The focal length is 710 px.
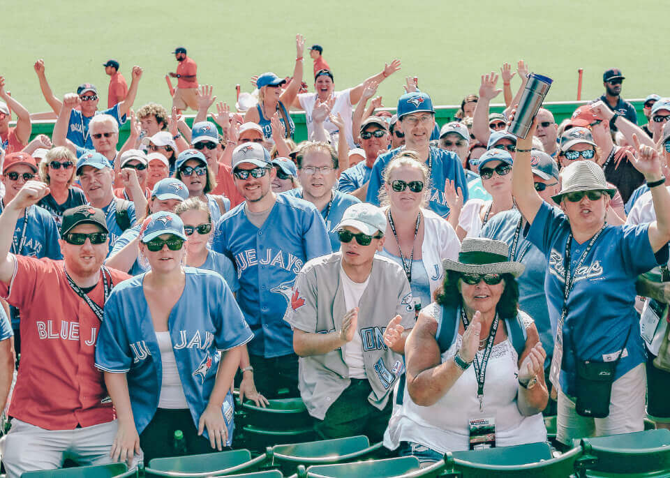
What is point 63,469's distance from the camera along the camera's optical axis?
3.03m

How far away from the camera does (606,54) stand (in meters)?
20.6

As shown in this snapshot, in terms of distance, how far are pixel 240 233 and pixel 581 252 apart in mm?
2085

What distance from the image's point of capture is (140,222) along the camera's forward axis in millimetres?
4852

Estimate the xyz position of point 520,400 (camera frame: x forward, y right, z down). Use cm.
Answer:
(326, 85, 74)

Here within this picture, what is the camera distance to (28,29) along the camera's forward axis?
20812mm

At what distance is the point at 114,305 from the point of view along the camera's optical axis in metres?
3.57

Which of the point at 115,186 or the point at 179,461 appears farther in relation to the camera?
the point at 115,186

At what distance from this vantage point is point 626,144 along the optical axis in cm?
738

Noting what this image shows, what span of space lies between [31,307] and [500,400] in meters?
2.35

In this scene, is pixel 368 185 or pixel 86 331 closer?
pixel 86 331

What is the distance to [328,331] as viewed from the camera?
382 cm

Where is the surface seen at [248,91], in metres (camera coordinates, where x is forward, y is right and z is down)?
(18.02, -2.19, -3.72)

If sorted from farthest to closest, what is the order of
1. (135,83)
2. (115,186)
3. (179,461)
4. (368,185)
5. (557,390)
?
(135,83) > (115,186) > (368,185) > (557,390) > (179,461)

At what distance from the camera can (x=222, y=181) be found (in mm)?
6535

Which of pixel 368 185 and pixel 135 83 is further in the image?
pixel 135 83

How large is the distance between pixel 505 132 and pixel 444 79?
45.3ft

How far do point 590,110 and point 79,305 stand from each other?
5792mm

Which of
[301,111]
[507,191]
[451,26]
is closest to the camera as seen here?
[507,191]

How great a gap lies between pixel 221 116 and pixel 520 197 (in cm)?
462

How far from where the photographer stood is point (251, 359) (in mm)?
4500

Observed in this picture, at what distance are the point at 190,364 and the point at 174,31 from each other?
19.4 metres

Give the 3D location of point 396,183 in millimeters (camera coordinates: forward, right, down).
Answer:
(4414, 382, -345)
